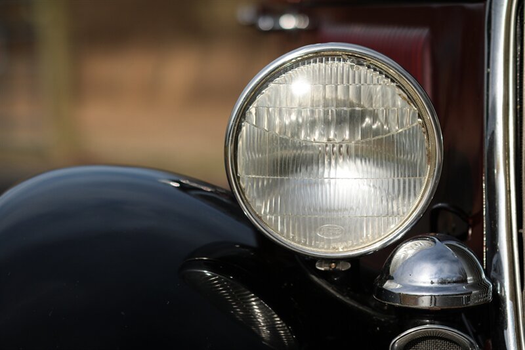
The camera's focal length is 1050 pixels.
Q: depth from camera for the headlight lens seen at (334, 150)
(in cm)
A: 107.0cm
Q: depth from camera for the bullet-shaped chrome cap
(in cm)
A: 101.2cm
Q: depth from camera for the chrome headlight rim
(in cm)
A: 104.8cm
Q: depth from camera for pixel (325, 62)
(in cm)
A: 105.9cm
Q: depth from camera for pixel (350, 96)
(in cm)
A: 106.6cm
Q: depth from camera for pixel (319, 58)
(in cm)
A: 105.8cm
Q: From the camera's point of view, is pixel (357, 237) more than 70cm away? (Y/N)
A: Y
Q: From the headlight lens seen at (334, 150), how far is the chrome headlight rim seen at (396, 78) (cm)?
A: 9.6cm
